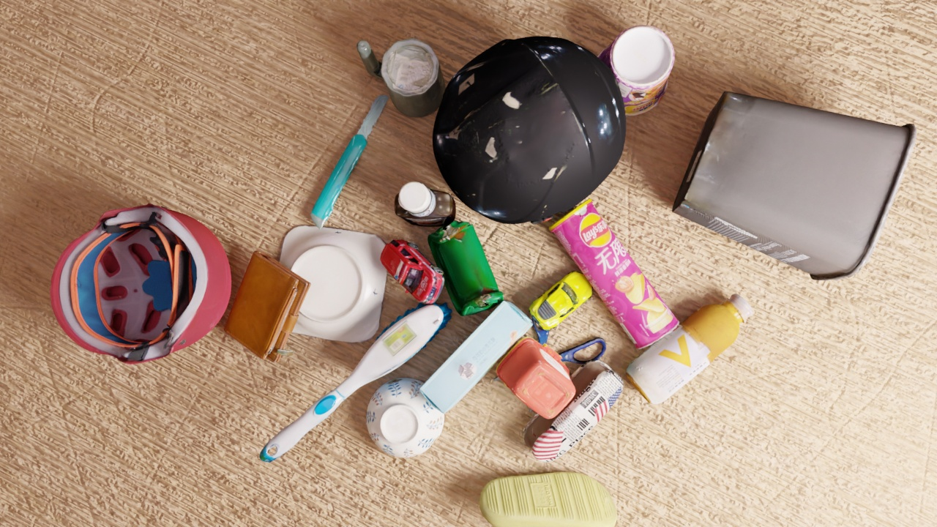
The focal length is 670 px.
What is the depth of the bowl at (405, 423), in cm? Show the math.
Endpoints: (405, 378), (405, 458)
Physical span ≈ 11.4 cm
Span in pixels = 458 − 378 = 80 px
Distance from the camera = focal length × physical span / span in pixels = 670 × 11.4 / 80 = 95.5 cm
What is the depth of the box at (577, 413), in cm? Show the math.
Endpoints: (612, 369), (534, 455)
Physical span ≈ 16.1 cm
Span in pixels = √((612 − 534)² + (455 − 369)²) = 116 px
Distance from the camera = focal length × physical span / span in pixels = 670 × 16.1 / 116 = 93.0 cm
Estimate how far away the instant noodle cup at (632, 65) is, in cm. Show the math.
Endpoints: (623, 31), (656, 104)
Physical span ≈ 11.0 cm
Span in pixels = √((656 − 623)² + (104 − 31)²) = 80 px
Distance from the camera = focal length × physical span / span in pixels = 670 × 11.0 / 80 = 92.1 cm
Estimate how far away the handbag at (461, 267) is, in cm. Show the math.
Endpoints: (446, 226), (483, 311)
Physical span ≈ 12.8 cm
Span in pixels = √((483 − 446)² + (311 − 226)²) = 93 px
Distance from the camera = focal length × physical span / span in pixels = 670 × 12.8 / 93 = 92.2 cm
